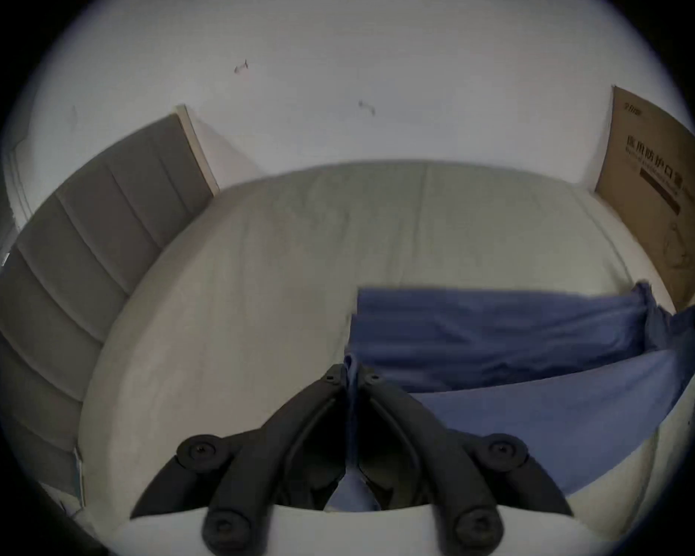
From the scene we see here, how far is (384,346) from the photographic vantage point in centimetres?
18.5

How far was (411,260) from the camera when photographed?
255 mm

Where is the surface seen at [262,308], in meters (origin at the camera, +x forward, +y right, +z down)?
(0.241, -0.103, 0.037)

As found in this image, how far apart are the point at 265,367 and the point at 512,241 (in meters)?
0.365

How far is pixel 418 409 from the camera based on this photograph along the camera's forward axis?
6.5cm

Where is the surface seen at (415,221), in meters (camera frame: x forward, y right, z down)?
(0.309, 0.104, -0.087)

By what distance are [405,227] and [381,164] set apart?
296 mm

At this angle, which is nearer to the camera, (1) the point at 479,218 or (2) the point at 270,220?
(1) the point at 479,218

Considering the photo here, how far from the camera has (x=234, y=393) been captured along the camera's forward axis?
0.174 m

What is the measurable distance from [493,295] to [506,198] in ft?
0.898

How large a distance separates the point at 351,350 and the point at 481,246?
0.730ft

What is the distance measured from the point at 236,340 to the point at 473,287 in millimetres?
277

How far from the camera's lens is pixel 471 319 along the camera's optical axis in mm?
187

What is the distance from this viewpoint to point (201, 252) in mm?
360

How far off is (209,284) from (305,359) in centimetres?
21.2

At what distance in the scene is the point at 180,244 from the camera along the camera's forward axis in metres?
0.414

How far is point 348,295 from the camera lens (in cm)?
23.5

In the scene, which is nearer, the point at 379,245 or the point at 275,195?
the point at 379,245

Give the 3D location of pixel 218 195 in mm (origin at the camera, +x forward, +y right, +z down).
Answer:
(590, -429, -273)

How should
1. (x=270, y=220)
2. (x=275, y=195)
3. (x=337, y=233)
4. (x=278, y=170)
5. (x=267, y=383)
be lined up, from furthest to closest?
(x=278, y=170) → (x=275, y=195) → (x=270, y=220) → (x=337, y=233) → (x=267, y=383)

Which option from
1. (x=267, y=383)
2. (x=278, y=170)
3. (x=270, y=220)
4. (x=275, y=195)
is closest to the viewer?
(x=267, y=383)

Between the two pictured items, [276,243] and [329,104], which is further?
[329,104]

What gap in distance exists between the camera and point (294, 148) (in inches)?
23.06
